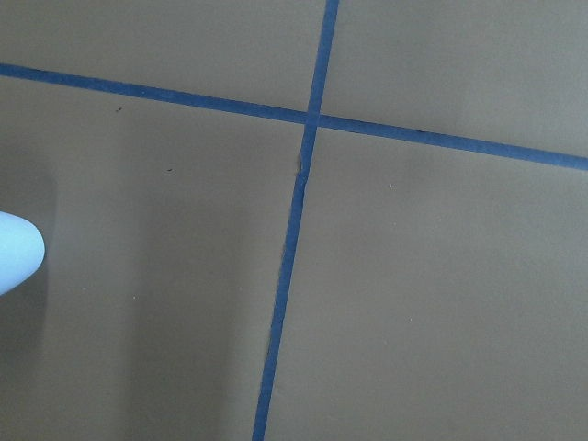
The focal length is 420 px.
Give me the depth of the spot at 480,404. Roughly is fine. Around 36 cm.
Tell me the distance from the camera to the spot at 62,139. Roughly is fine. Around 35 cm.
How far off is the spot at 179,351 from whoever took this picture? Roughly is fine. Around 36 cm.
